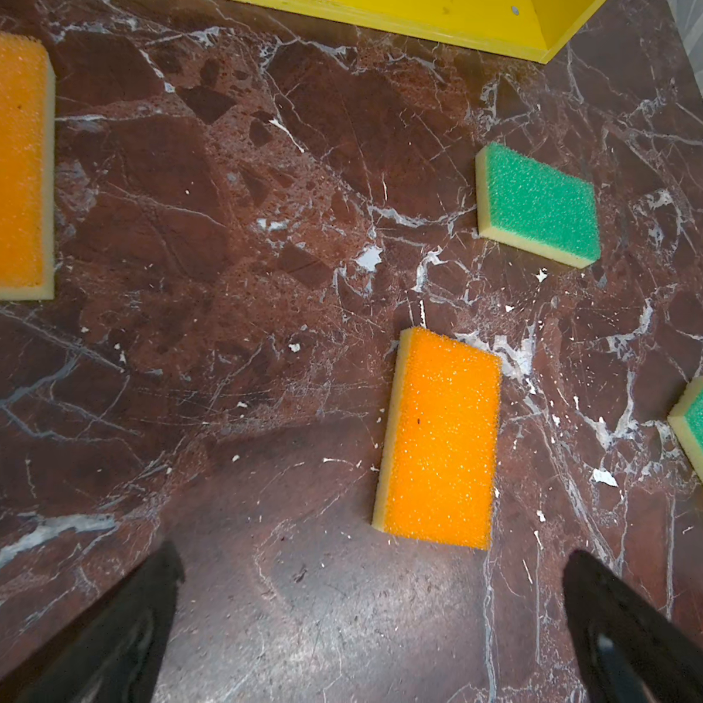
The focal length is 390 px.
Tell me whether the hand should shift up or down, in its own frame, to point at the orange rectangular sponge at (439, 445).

Shift down.

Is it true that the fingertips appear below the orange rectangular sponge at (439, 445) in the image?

Yes.

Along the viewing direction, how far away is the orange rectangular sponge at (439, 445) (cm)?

Looks like 23.3 centimeters.

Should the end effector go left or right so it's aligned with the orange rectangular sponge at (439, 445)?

The answer is right.

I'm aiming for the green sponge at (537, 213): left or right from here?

right

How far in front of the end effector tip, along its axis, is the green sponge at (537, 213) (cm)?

About 26.1 centimeters along the axis.

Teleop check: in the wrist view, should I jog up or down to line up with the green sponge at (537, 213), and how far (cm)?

It's 3.8 centimeters up.

